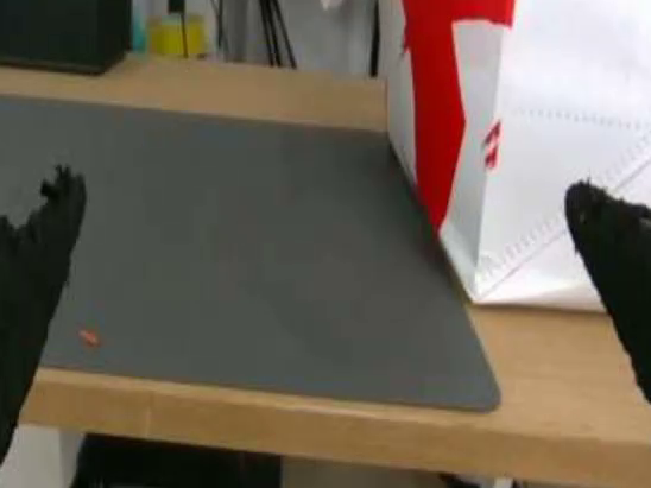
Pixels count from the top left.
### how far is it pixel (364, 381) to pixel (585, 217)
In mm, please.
199

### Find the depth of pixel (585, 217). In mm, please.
126

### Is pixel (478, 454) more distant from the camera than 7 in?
yes

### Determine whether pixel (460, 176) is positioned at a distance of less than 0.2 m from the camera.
no

